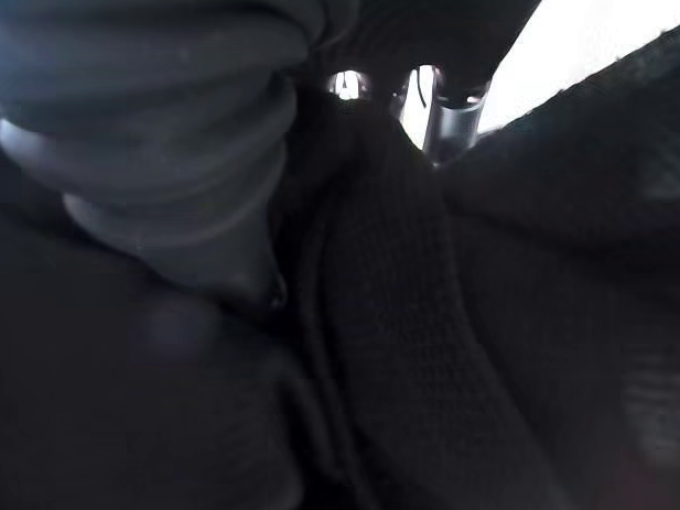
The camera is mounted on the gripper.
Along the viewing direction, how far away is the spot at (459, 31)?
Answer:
roughly 8.5 centimeters
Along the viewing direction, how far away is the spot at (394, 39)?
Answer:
roughly 8.5 centimeters
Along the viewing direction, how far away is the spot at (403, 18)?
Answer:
roughly 7.7 centimeters
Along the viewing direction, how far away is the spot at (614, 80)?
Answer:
roughly 4.9 centimeters
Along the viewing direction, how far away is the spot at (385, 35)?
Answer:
roughly 8.3 centimeters
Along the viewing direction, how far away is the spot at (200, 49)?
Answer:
roughly 4.6 centimeters
